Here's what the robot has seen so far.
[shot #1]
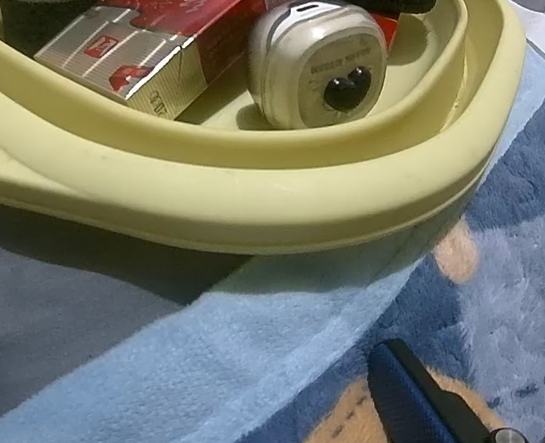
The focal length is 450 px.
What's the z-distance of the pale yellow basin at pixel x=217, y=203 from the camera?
The distance between the lens and the pale yellow basin at pixel x=217, y=203 is 7.8 centimetres.
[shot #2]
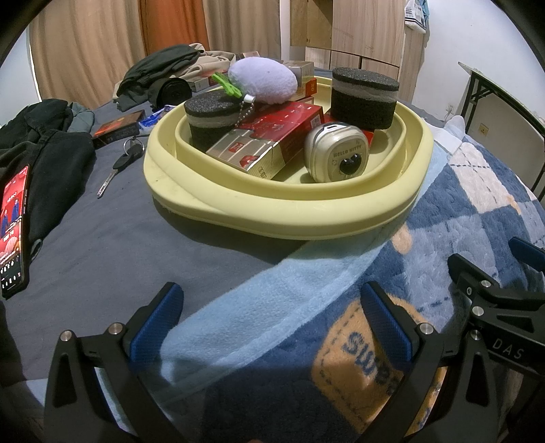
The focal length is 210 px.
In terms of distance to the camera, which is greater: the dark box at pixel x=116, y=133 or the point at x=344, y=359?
Of the dark box at pixel x=116, y=133 and the point at x=344, y=359, the more remote from the camera is the dark box at pixel x=116, y=133.
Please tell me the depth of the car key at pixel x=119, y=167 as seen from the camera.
Along the camera's viewing axis, the car key at pixel x=119, y=167 is 15.8 centimetres out.
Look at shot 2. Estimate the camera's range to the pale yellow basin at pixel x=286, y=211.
The camera is separated from the pale yellow basin at pixel x=286, y=211 by 7.9 centimetres.
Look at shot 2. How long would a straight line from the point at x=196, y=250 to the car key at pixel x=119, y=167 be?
A straight line from the point at x=196, y=250 to the car key at pixel x=119, y=167 would be 13.5 centimetres long.
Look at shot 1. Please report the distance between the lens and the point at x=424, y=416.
The distance from the camera to the point at x=424, y=416 is 7.5 centimetres.
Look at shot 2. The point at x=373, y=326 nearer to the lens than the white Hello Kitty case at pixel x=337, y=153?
Yes
